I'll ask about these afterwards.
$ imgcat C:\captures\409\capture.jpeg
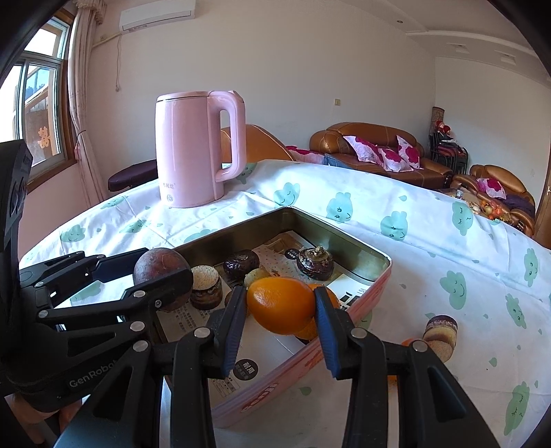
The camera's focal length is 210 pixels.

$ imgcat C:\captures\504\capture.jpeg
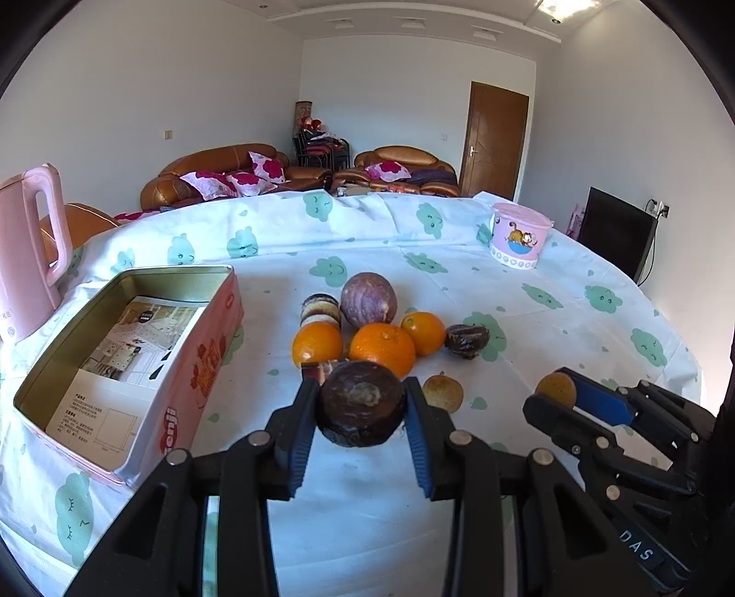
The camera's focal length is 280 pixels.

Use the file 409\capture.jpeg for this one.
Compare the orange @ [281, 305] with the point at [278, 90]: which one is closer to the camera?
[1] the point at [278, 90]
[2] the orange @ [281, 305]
[2] the orange @ [281, 305]

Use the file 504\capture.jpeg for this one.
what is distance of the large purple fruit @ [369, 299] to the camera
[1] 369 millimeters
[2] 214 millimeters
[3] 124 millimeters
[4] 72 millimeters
[2] 214 millimeters

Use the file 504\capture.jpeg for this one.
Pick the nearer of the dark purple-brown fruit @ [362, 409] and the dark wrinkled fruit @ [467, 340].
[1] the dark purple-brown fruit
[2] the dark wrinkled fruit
[1] the dark purple-brown fruit

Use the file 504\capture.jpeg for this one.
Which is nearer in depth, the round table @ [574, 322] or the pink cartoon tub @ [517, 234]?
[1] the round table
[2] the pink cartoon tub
[1] the round table

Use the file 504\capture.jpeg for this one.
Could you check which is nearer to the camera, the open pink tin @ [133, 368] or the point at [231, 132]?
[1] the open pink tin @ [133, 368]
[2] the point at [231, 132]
[1] the open pink tin @ [133, 368]

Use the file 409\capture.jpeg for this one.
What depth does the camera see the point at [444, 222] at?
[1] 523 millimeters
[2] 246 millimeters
[2] 246 millimeters

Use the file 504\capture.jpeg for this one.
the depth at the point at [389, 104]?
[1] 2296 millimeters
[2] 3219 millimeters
[2] 3219 millimeters

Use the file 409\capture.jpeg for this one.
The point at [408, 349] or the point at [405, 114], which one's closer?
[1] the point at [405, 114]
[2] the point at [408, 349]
[2] the point at [408, 349]

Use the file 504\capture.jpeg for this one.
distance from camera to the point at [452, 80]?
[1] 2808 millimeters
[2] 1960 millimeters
[1] 2808 millimeters

